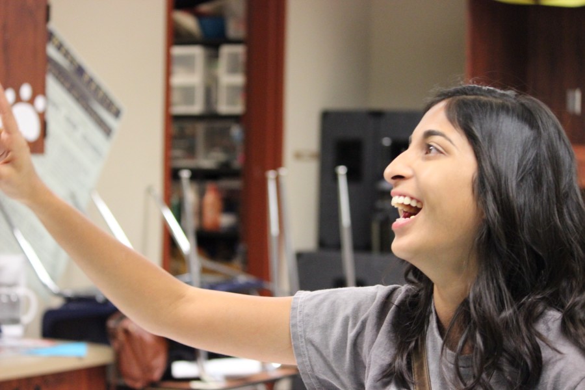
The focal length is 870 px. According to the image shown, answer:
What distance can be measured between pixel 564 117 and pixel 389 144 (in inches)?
38.3

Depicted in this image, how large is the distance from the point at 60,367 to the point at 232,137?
2.94 meters

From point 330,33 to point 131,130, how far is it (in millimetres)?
1981

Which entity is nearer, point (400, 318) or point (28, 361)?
point (400, 318)

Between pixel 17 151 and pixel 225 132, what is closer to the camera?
pixel 17 151

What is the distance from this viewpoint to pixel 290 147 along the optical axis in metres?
4.93

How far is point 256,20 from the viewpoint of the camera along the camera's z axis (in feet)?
15.8

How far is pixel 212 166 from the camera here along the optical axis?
5367mm

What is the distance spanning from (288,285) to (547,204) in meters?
3.67

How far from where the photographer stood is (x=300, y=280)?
16.0 ft

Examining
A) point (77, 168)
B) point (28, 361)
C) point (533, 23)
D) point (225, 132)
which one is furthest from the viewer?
point (225, 132)

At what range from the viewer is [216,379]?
3.08 m

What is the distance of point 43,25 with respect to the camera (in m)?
2.49

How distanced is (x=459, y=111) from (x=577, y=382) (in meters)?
0.43

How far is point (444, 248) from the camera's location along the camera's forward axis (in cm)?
128

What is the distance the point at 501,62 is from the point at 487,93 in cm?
314

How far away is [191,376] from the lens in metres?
3.07

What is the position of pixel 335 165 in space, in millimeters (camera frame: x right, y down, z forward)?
(250, -174, 5129)

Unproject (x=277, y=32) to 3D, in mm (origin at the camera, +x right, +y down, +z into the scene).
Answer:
(-81, -897, 4828)

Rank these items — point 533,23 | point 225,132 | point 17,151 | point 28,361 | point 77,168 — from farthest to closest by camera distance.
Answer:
point 225,132
point 533,23
point 77,168
point 28,361
point 17,151

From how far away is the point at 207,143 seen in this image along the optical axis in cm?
550

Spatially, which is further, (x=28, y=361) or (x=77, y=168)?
(x=77, y=168)

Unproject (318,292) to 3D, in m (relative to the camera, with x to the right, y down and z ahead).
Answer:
(0.04, 0.16, 1.45)
